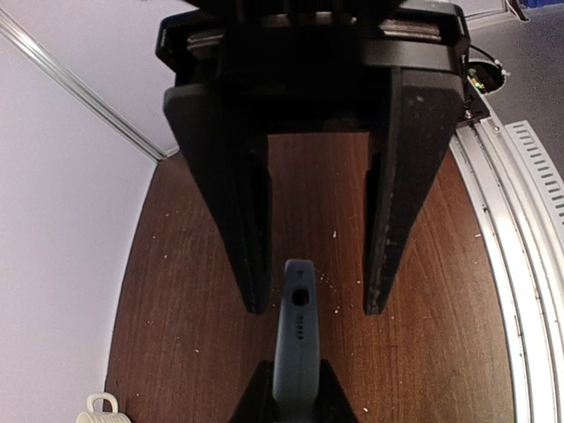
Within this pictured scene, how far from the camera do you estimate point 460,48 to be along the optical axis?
72 millimetres

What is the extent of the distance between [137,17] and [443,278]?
2.409 ft

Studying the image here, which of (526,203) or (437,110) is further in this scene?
(526,203)

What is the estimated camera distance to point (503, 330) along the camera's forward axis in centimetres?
23.2

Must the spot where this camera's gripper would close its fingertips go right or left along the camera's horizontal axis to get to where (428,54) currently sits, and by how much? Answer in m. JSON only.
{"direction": "right", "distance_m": 0.038}

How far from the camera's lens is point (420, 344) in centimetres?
27.3

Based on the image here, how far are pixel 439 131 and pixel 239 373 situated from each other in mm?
386

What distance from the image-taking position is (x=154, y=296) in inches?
20.73

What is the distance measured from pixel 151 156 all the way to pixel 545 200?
93.0cm

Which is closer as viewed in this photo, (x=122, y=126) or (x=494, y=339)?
(x=494, y=339)

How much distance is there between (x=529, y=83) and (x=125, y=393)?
0.892 metres

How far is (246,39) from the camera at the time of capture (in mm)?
72

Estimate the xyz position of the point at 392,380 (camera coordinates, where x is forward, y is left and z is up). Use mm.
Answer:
(268, -108, -167)

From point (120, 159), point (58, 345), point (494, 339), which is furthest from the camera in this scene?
point (120, 159)

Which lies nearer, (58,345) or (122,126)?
(58,345)

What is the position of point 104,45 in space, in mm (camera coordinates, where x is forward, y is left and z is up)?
(526, 441, 417)

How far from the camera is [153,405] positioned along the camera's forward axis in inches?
15.83

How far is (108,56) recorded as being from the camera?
1.819ft

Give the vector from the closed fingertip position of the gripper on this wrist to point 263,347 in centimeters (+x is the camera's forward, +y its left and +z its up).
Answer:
(27.0, 3.5, -11.2)

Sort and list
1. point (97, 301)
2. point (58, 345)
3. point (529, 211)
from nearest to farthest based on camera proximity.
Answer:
point (529, 211)
point (58, 345)
point (97, 301)

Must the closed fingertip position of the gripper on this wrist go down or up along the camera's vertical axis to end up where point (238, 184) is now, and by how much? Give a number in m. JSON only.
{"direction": "up", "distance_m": 0.064}

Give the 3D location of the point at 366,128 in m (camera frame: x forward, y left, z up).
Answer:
(0.121, -0.033, 0.040)

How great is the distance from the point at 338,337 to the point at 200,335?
0.737 ft

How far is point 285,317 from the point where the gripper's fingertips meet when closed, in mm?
24

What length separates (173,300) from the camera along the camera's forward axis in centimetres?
49.4

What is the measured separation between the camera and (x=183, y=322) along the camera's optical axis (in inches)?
17.93
